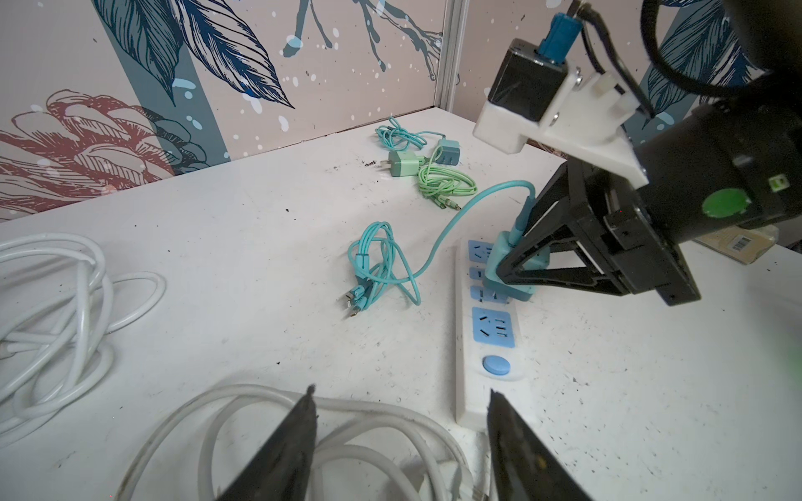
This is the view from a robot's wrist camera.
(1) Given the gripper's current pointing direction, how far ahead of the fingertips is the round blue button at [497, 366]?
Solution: The round blue button at [497, 366] is 90 mm ahead.
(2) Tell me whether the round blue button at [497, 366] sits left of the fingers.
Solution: No
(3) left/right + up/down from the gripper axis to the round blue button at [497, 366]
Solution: In the tool frame, pointing the fingers straight at the round blue button at [497, 366] calls for a shift of 76 mm right and 86 mm down.
